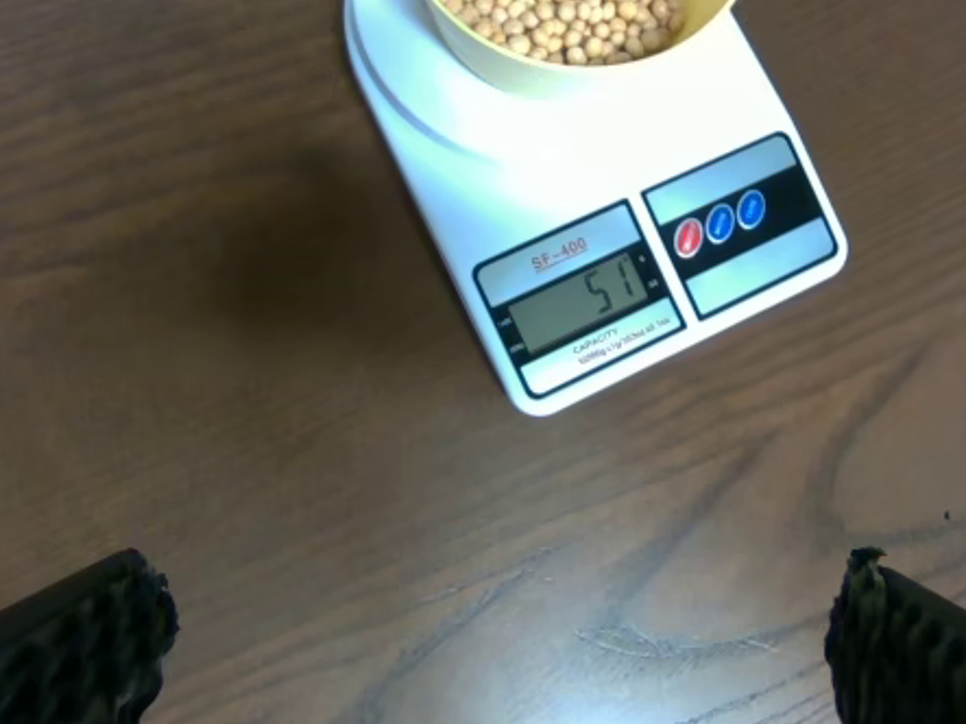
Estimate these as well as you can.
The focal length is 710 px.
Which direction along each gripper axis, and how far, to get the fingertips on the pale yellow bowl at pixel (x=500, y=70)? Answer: 0.3 centimeters to the left, 5.3 centimeters up and 18.0 centimeters forward
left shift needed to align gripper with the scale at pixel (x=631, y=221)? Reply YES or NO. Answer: NO
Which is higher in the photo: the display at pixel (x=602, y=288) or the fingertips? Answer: the display at pixel (x=602, y=288)
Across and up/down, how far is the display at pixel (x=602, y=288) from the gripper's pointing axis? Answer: 3.6 centimeters to the right and 2.5 centimeters down
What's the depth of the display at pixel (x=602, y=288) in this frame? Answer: 27.1 centimeters
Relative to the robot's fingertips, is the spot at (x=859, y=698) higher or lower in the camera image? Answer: lower
